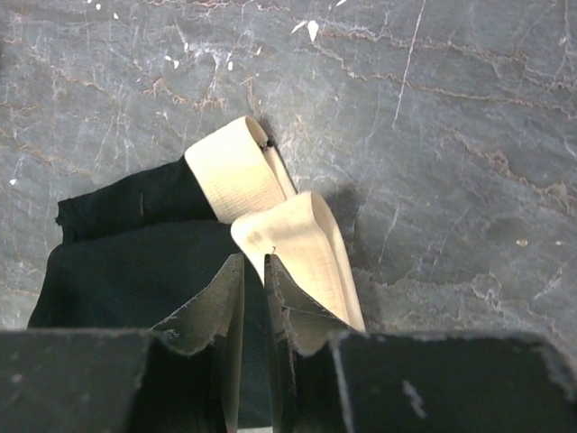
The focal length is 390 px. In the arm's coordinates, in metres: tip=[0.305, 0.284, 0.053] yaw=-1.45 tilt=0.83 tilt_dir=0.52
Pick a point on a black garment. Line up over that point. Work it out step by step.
Black garment: pixel (133, 263)
Spot straight below the gripper: (276, 248)
Offset right in the image ≈ -0.084 m
Offset up in the image ≈ -0.017 m
Image right, in the arm's axes = (cos(yaw), sin(yaw)) = (cos(-1.45), sin(-1.45)) = (0.121, -0.993)
Image up, in the arm's axes = (-sin(yaw), cos(yaw)) = (0.993, 0.121)
Move = offset right × image right + offset up × image up = -0.084 × (0.121, -0.993) + (-0.017) × (0.993, 0.121) = (-0.027, 0.081) m
Goal = tip + move = (0.305, 0.284) + (-0.027, 0.081) = (0.278, 0.365) m
Length of the move = √((-0.027)² + 0.081²) = 0.085 m
Lined up before moving (within 0.02 m)? 0.085 ≥ 0.02, so no
